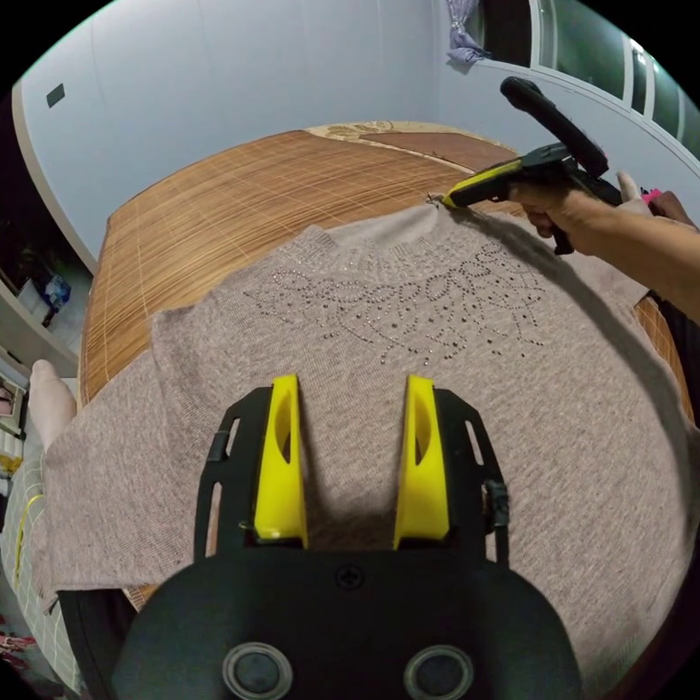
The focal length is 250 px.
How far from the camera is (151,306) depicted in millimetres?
290

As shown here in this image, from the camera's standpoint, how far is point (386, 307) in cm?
25.1

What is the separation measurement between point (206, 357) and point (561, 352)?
0.370 metres

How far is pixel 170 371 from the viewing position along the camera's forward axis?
0.695ft

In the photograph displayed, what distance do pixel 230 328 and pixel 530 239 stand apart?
46.5 cm

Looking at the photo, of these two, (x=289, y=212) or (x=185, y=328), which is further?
(x=289, y=212)

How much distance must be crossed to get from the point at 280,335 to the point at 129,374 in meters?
0.191

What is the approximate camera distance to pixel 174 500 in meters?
0.153

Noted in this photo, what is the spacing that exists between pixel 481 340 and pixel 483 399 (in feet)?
0.206

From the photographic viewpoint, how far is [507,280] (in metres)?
0.274

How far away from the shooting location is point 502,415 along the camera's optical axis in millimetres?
185

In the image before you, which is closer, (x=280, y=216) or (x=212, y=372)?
(x=212, y=372)

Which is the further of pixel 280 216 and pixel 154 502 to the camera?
pixel 280 216

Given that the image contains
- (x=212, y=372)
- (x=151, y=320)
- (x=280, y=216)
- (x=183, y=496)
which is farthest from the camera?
(x=280, y=216)

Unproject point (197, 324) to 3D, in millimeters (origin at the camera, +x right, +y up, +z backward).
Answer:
(-164, 32, -243)

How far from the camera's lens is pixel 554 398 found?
191mm

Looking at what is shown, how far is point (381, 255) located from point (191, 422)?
27.6cm

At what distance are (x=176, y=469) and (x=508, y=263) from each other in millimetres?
441

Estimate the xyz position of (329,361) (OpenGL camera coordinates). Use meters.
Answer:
(-0.018, -0.010, -0.218)

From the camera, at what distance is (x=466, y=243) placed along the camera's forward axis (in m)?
0.325

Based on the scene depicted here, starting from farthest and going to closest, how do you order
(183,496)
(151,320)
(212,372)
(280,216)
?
(280,216), (151,320), (212,372), (183,496)

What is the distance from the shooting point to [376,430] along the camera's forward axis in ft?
0.594

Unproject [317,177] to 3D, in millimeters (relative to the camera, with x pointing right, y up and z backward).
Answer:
(-75, 403, -514)
